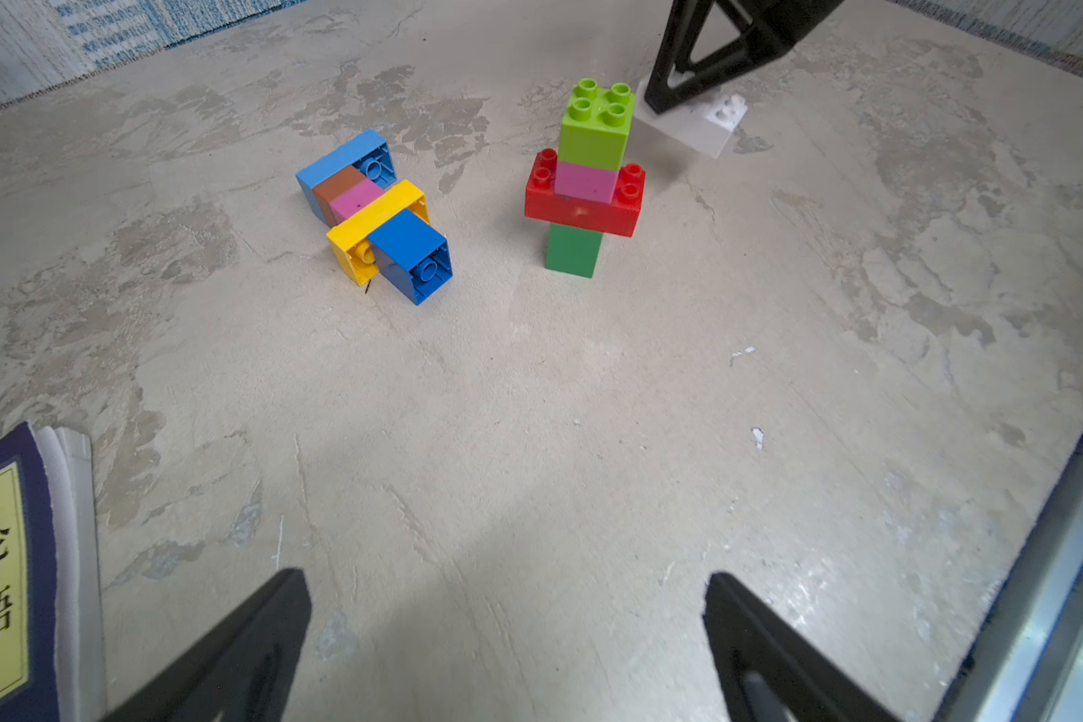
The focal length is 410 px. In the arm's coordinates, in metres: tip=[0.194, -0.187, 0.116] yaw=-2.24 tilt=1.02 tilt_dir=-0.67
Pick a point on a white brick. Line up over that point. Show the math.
White brick: pixel (700, 123)
Going straight down, the gripper lands at: (514, 609)
Error right in the image: about 0.122 m
Error up in the image: about 0.250 m
Image right, in the arm's axes = (cos(yaw), sin(yaw)) = (cos(-2.24), sin(-2.24)) = (-0.620, -0.784)
Image up, in the arm's axes = (-sin(yaw), cos(yaw)) = (0.784, -0.620)
Move = error right * image right + error up * image up = 0.122 * (-0.620, -0.784) + 0.250 * (0.784, -0.620) = (0.120, -0.251) m
Goal = tip + move = (0.194, -0.187) + (0.120, -0.251) = (0.314, -0.438) m
Distance to move = sqrt(0.120^2 + (-0.251)^2) = 0.278 m
Lined up before the move (within 0.02 m)? 0.278 >= 0.02, so no
